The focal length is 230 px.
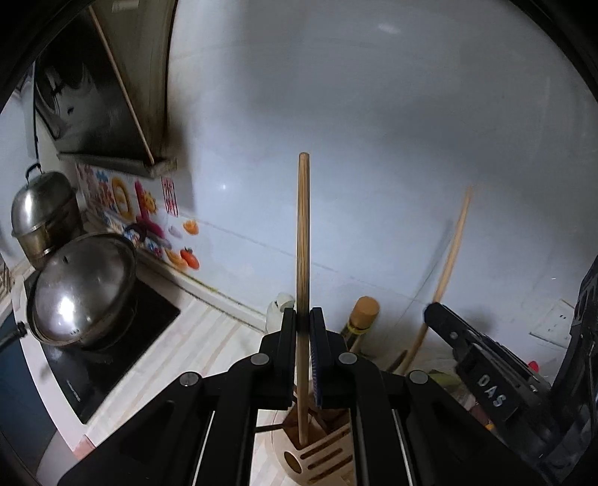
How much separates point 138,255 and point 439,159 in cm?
74.6

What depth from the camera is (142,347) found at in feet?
1.274

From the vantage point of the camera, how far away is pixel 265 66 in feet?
0.655

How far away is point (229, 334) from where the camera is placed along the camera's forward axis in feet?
1.536

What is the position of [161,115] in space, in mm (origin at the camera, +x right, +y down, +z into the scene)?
(-227, -226, 273)

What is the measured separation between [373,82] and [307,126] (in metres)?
0.091

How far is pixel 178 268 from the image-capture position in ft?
1.726

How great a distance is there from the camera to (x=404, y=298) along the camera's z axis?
30.9cm

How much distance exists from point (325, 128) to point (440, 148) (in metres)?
0.126

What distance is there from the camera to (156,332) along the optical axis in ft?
1.400

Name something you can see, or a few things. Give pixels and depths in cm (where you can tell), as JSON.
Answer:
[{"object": "long round wooden chopstick", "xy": [303, 239]}, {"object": "pale slotted wooden utensil holder", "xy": [318, 456]}, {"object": "black cooktop", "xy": [114, 347], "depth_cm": 35.9}]

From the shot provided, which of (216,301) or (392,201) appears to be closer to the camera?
(392,201)

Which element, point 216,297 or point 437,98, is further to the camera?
point 216,297

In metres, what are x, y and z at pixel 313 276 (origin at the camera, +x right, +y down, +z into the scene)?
(0.020, 0.036, 0.354)

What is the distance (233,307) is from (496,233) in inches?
19.78

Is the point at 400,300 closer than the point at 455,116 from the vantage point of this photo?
No

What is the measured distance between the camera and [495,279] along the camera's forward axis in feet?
0.749

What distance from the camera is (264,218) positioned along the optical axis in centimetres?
32.8
